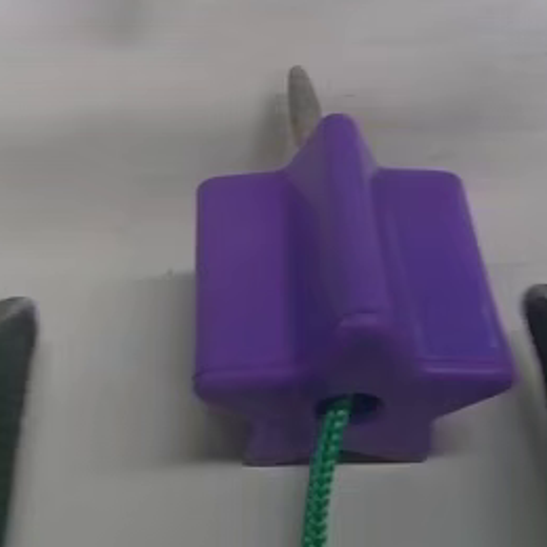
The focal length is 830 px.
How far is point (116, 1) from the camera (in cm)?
15.5
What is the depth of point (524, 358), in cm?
10.7
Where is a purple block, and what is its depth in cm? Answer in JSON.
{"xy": [341, 287], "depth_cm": 7.8}
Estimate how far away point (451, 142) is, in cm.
13.1
